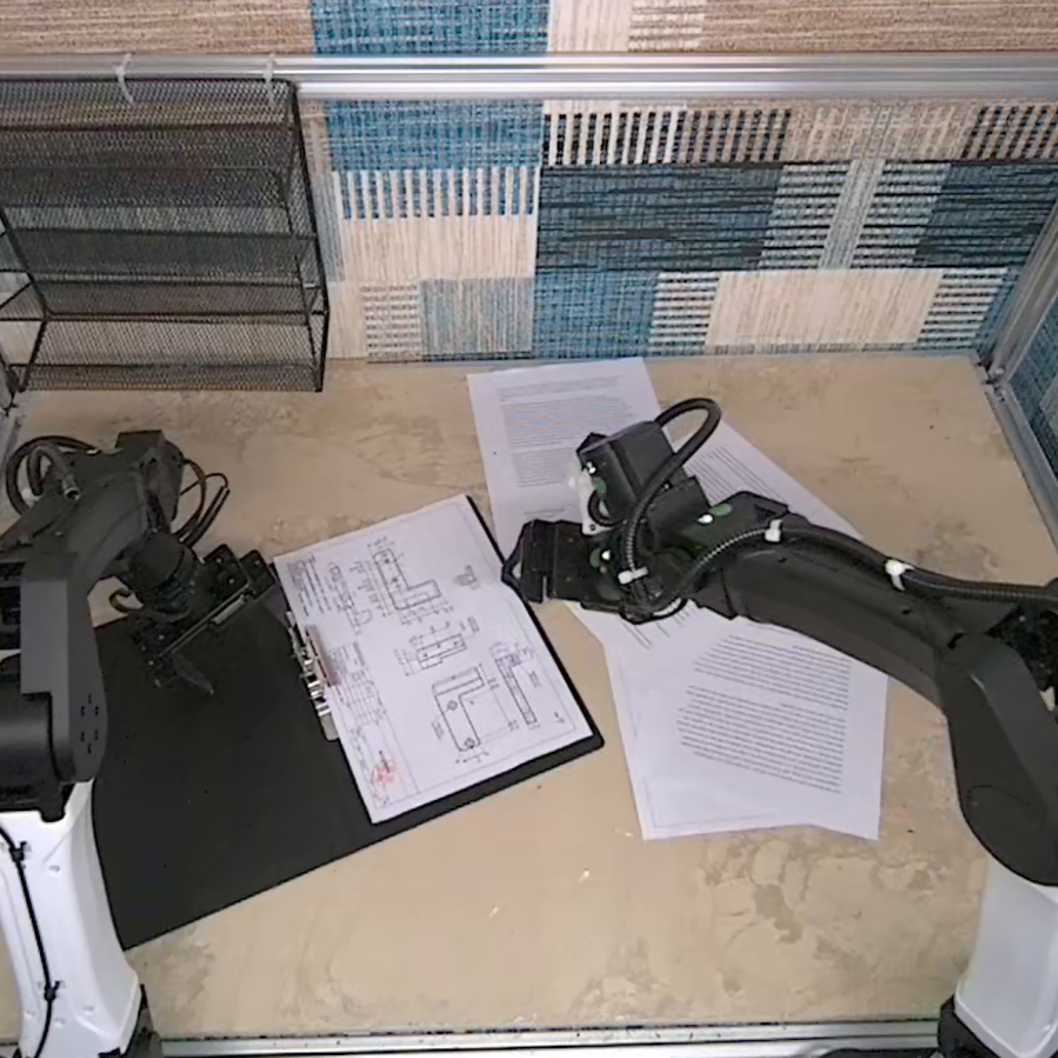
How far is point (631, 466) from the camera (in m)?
0.752
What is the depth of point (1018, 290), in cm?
119.9
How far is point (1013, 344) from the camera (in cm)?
123.5
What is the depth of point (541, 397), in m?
1.207
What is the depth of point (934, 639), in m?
0.540
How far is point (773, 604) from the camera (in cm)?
65.8
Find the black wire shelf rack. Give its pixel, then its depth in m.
(111, 236), 1.131 m
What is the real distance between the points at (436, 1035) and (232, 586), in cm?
39.2
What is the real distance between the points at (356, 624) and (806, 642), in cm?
43.1
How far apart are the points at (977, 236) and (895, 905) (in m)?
0.713
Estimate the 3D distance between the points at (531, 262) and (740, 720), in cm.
54.0
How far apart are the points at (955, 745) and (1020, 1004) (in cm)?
20.5
